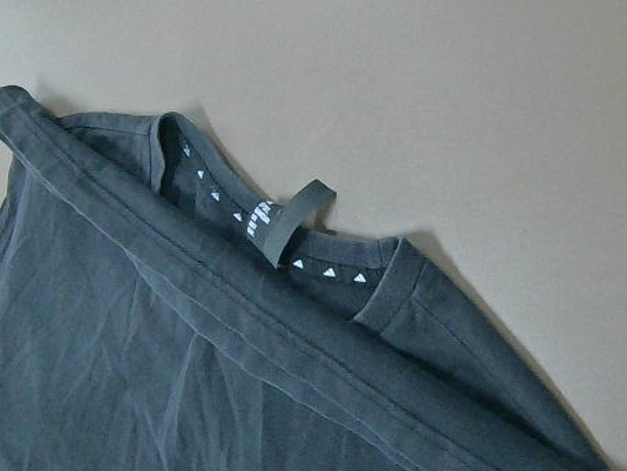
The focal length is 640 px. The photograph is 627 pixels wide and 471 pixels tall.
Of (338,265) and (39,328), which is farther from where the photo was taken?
(39,328)

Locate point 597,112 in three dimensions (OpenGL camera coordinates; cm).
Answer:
(11.9, 5.2, -26.3)

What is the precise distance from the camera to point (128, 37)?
18.92 inches

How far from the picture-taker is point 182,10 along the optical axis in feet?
1.452

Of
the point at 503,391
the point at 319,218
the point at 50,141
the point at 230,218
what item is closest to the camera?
the point at 503,391

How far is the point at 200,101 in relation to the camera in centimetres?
42.0

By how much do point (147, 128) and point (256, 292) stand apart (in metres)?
0.155

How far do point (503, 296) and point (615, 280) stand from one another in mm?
48

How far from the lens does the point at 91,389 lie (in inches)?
17.92

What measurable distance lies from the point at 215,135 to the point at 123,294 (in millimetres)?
129

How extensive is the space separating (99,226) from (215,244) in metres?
0.114

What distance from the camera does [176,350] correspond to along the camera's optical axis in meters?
0.403

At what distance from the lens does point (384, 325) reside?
12.19 inches

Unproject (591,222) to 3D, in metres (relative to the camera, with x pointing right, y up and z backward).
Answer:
(0.116, 0.006, -0.260)

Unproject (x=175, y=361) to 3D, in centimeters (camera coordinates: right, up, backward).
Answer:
(-8.7, -7.9, -40.3)

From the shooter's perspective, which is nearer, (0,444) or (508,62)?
(508,62)

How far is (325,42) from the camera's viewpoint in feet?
1.175

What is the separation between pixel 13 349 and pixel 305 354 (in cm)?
30.5

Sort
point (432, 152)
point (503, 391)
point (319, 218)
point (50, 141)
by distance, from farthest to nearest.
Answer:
1. point (50, 141)
2. point (319, 218)
3. point (432, 152)
4. point (503, 391)

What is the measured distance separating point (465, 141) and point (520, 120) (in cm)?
2.7

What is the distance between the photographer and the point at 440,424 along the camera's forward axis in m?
0.285

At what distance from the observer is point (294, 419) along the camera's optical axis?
34.1cm

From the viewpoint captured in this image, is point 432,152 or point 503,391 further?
point 432,152
